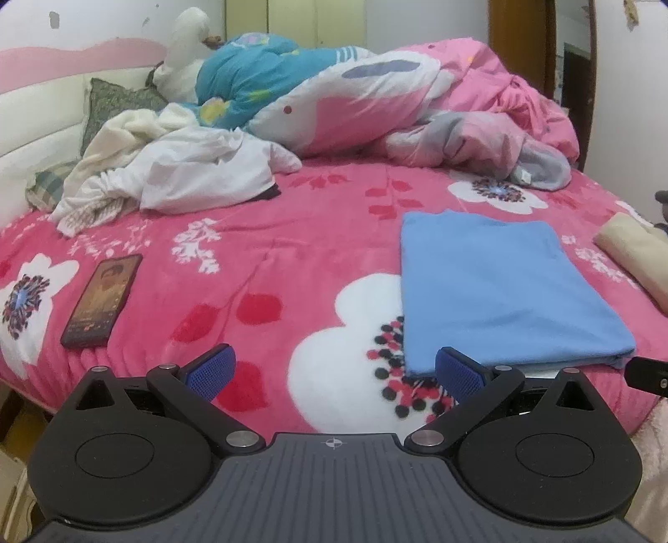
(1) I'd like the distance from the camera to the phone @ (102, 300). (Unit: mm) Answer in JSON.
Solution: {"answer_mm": 283}
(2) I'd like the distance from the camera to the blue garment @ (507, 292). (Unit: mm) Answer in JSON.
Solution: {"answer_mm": 276}
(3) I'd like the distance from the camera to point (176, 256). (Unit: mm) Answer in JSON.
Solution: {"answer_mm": 367}
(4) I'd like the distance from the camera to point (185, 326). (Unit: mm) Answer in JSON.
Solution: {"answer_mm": 255}
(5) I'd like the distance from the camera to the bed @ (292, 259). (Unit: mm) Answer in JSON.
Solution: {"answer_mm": 365}
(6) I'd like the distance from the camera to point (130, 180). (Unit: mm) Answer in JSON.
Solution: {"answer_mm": 496}
